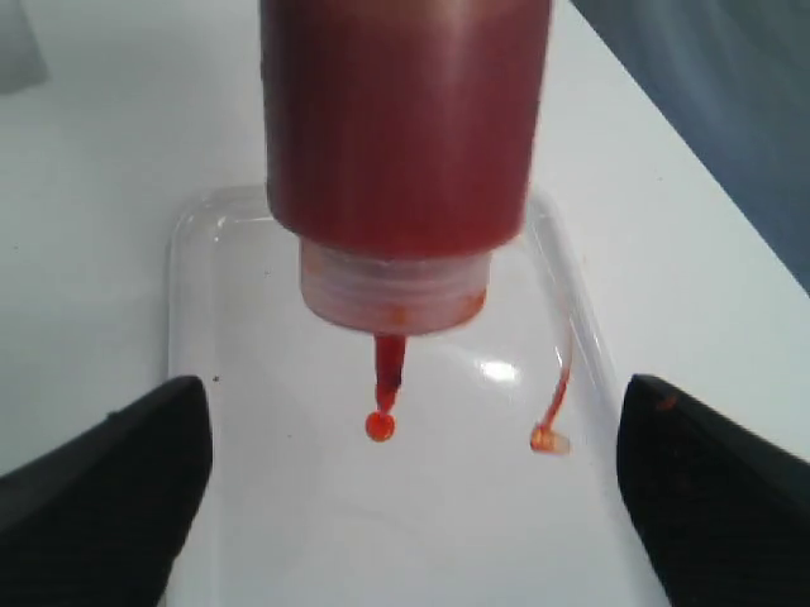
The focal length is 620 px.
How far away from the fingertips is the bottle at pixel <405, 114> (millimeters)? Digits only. 64
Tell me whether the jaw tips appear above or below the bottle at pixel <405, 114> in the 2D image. below
